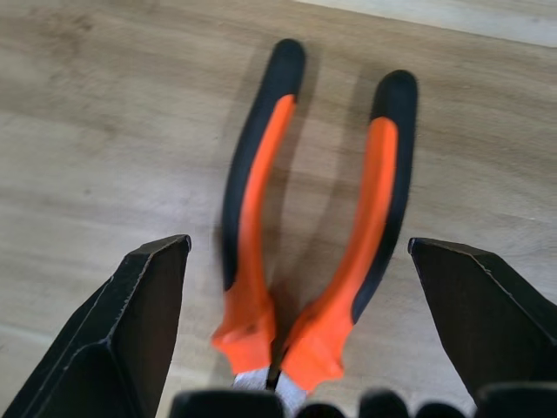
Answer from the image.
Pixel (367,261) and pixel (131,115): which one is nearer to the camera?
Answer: pixel (367,261)
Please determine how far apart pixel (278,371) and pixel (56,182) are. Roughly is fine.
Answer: about 11 cm
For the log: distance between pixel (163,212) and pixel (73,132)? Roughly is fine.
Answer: about 5 cm
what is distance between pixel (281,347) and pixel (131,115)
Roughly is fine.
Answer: about 10 cm
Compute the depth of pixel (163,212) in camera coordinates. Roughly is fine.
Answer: about 13 cm
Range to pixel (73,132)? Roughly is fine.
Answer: about 13 cm
